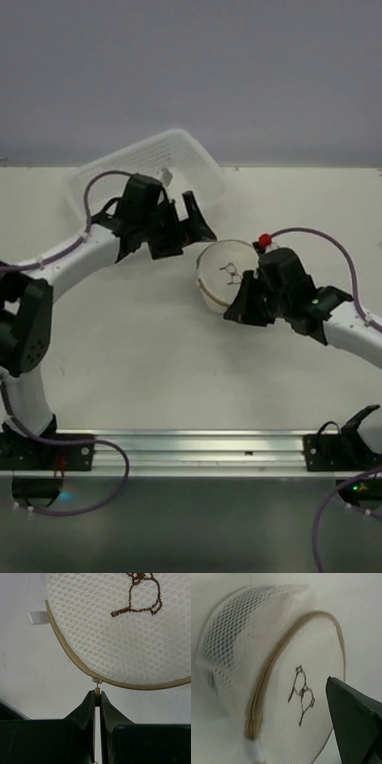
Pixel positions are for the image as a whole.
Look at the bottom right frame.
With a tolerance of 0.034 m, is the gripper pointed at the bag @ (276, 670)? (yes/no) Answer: yes
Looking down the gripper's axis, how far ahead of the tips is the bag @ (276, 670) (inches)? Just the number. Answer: 0.8
